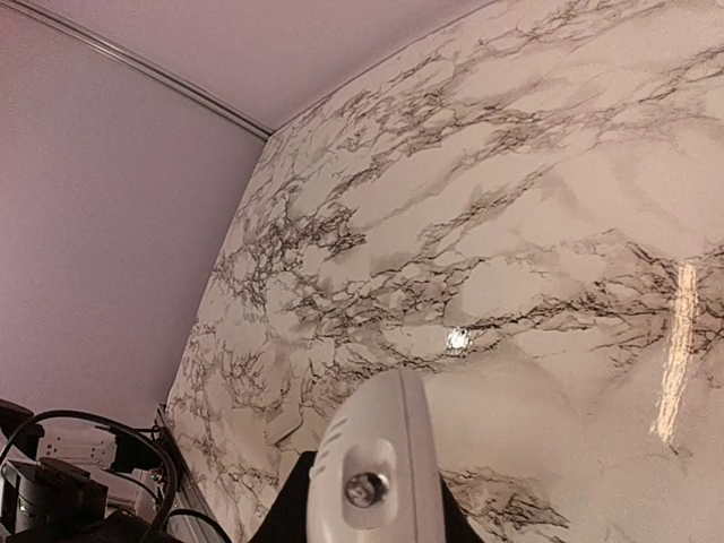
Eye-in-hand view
### Determine whether the point at (317, 337) or the remote control at (389, 441) is closer to the camera.
remote control at (389, 441)

### I'd like to know which is nearer the camera: the point at (172, 375) or the point at (542, 514).
point at (542, 514)

### Tell me how far into the scene the point at (453, 125) sits, measured from the camera. (Unit: m) Number only.
0.355

### The point at (369, 92) vs the point at (553, 348): is the first one farther from the camera?
Yes.

### Say the depth of the point at (454, 189). (Unit: m) Number only.
0.320

### what is distance between the remote control at (389, 441) and the point at (369, 92)
(Unit: m) Number only.
0.574

### How much is the distance from the point at (317, 337) to the point at (542, 514) in m? Number only.
0.277

